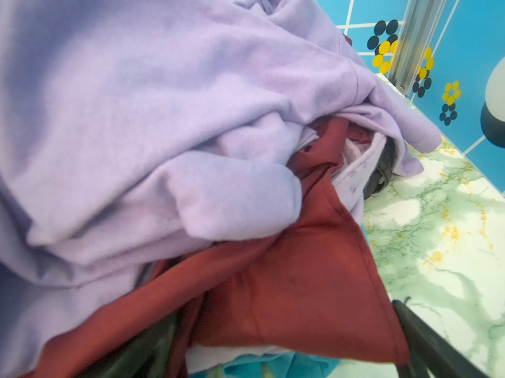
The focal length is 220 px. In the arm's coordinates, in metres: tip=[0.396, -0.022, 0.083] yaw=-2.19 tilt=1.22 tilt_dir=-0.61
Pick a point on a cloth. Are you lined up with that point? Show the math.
Cloth: pixel (298, 371)
Spot straight below the gripper: (280, 344)
Offset right in the image ~ 0.011 m
Offset up in the image ~ -0.014 m
Image right, in the arm's axes = (cos(yaw), sin(yaw)) = (cos(-2.19), sin(-2.19)) = (-0.580, -0.814)
Image up, in the arm's axes = (-sin(yaw), cos(yaw)) = (0.814, -0.580)
Move = offset right * image right + offset up * image up = 0.011 * (-0.580, -0.814) + (-0.014) * (0.814, -0.580) = (-0.018, -0.001) m
New position = tip + move = (0.396, -0.022) + (-0.018, -0.001) = (0.378, -0.023) m
Length of the move = sqrt((-0.018)**2 + (-0.001)**2) = 0.018 m
Lined up (within 0.02 m)? 0.018 < 0.02, so yes
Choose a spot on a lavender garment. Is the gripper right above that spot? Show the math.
Lavender garment: pixel (132, 113)
Spot straight below the gripper: (280, 344)
Offset right in the image ~ -0.042 m
Offset up in the image ~ 0.034 m
Image right, in the arm's axes = (cos(yaw), sin(yaw)) = (cos(-2.19), sin(-2.19)) = (-0.580, -0.814)
Image up, in the arm's axes = (-sin(yaw), cos(yaw)) = (0.814, -0.580)
Move = offset right * image right + offset up * image up = -0.042 * (-0.580, -0.814) + 0.034 * (0.814, -0.580) = (0.052, 0.014) m
New position = tip + move = (0.396, -0.022) + (0.052, 0.014) = (0.448, -0.008) m
Length of the move = sqrt(0.052**2 + 0.014**2) = 0.054 m
Lined up (within 0.02 m)? 0.054 >= 0.02, so no
